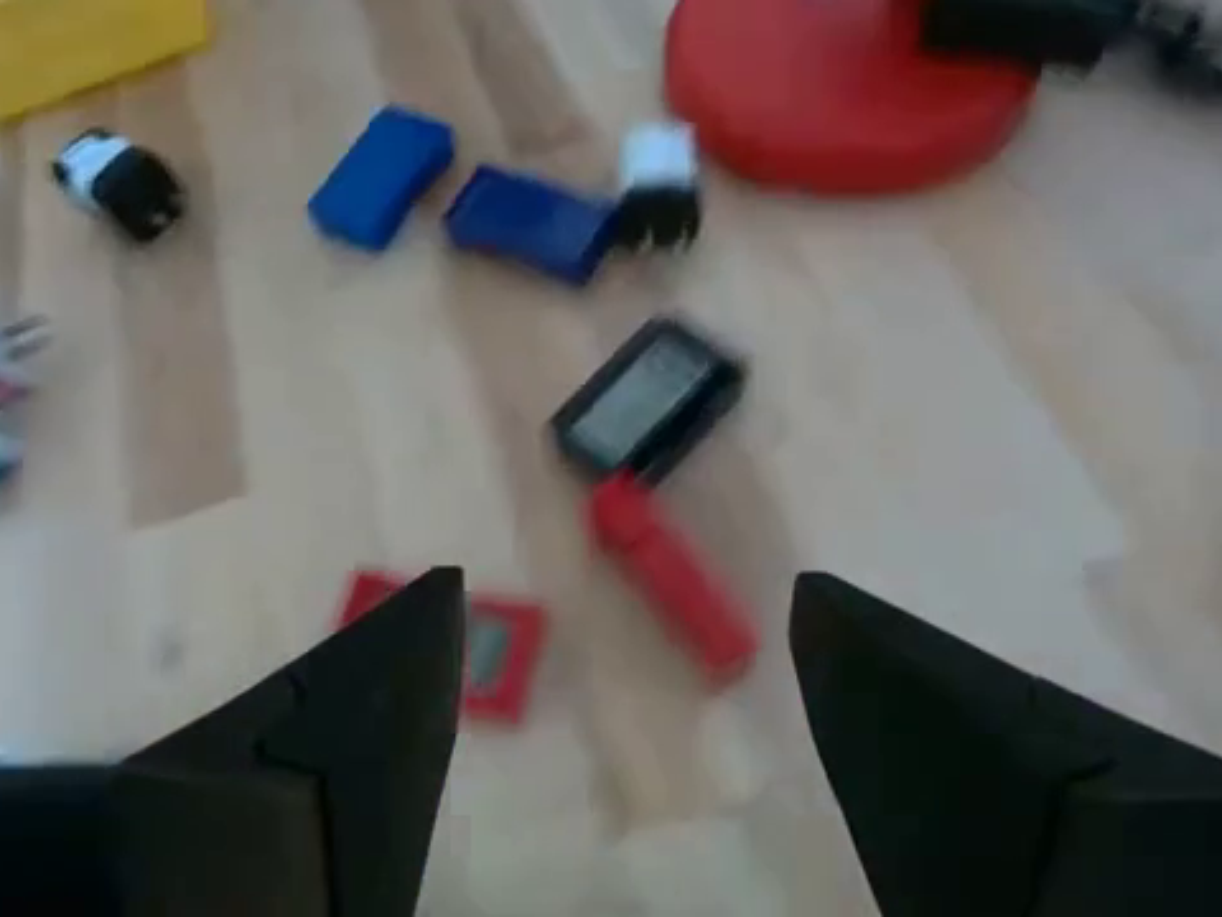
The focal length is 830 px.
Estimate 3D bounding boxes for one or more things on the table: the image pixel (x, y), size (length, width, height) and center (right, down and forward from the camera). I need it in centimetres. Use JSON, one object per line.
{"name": "black and white plug", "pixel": [658, 207], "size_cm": [4.0, 3.1, 3.0], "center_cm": [1.8, -9.9, 31.6]}

